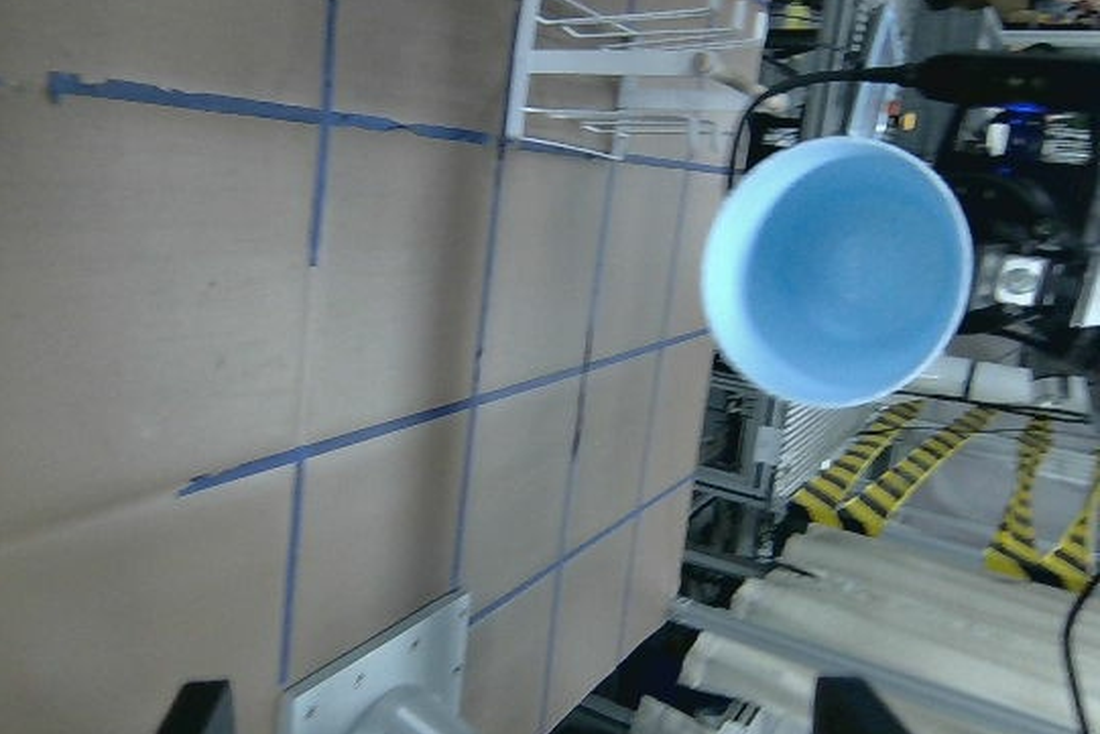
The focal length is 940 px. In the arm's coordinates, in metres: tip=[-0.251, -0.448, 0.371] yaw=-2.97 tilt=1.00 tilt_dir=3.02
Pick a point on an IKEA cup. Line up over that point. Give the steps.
IKEA cup: pixel (840, 247)
Spot straight below the gripper: left of the picture
Offset right in the picture ≈ 0.245 m
Offset up in the picture ≈ 0.026 m
Picture right, in the arm's axes = (cos(yaw), sin(yaw)) = (cos(-2.97), sin(-2.97)) = (-0.985, -0.171)
Picture up, in the arm's axes = (-sin(yaw), cos(yaw)) = (0.171, -0.985)
Move = offset right × picture right + offset up × picture up = 0.245 × (-0.985, -0.171) + 0.026 × (0.171, -0.985) = (-0.237, -0.068) m
Target = tip + move = (-0.251, -0.448) + (-0.237, -0.068) = (-0.488, -0.516) m
Distance to move = √((-0.237)² + (-0.068)²) = 0.247 m
Lined up to begin with (within 0.02 m)? 0.247 ≥ 0.02, so no
